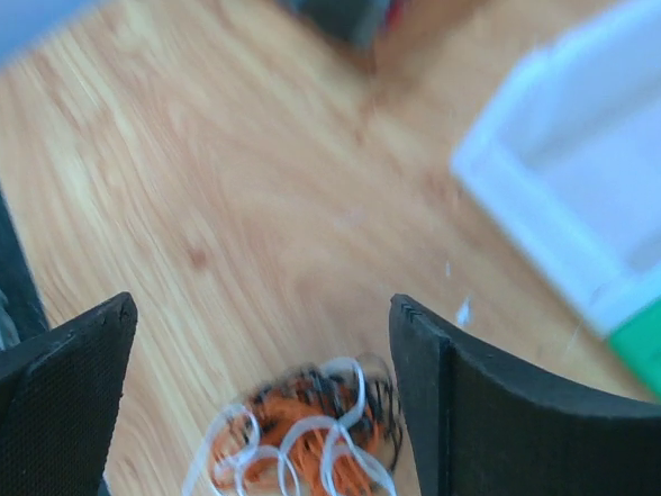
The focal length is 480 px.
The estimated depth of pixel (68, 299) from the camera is 33.1 centimeters.
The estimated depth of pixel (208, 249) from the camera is 32.8 centimeters.
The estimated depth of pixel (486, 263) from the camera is 29.0 centimeters.
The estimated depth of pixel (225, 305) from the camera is 30.8 centimeters.
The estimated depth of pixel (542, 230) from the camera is 25.4 centimeters.
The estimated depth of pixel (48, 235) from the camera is 36.0 centimeters.
